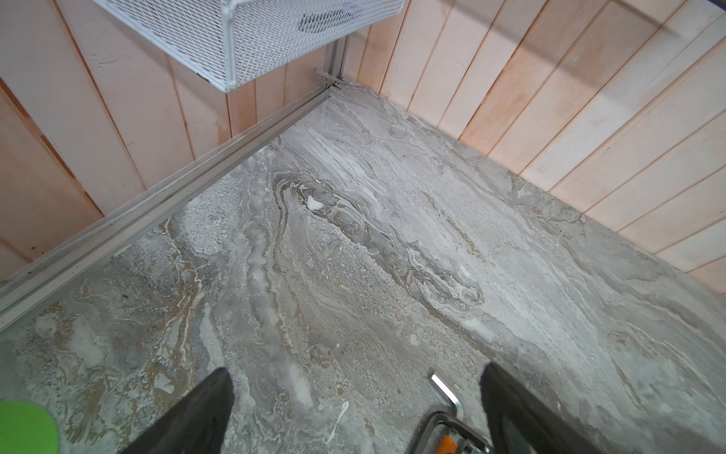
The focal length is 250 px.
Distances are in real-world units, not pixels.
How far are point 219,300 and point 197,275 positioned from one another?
0.03 metres

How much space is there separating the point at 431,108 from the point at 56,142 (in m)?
0.52

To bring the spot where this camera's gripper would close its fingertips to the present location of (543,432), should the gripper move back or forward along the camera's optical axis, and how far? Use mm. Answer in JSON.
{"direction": "back", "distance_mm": 31}

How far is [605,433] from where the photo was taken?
25.4 cm

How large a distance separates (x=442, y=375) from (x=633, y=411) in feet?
0.75

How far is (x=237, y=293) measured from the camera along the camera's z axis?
9.16 inches

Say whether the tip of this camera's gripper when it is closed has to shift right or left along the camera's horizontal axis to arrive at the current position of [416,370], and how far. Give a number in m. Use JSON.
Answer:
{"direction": "right", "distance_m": 0.057}

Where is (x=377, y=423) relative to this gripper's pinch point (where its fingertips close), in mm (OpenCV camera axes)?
(18, 94, 113)

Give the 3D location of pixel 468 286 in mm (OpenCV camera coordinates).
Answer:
(135, 60, 306)

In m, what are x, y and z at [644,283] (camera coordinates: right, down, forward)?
(0.459, 0.073, 0.405)

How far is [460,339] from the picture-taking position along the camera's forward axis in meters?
0.27

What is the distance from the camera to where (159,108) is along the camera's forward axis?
278 millimetres

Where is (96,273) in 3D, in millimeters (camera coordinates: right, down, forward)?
(-216, 31, 212)

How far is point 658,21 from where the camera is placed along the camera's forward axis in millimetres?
334

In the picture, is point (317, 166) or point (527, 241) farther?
point (527, 241)

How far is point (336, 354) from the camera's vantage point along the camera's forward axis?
0.23 m

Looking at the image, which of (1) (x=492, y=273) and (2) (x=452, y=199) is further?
(2) (x=452, y=199)

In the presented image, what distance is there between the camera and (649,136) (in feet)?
1.30

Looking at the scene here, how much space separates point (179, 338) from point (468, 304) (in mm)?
285

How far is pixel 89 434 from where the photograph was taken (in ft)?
0.53

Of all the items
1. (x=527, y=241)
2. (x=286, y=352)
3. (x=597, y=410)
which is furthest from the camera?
(x=527, y=241)

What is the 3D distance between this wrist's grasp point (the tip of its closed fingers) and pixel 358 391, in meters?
0.14

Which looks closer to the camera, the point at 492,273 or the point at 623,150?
the point at 492,273

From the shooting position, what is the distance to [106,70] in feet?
0.73

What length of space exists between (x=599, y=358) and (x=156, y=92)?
57.2 centimetres

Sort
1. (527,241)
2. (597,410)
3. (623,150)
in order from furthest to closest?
(623,150)
(527,241)
(597,410)

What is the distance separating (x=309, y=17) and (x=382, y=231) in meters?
0.22
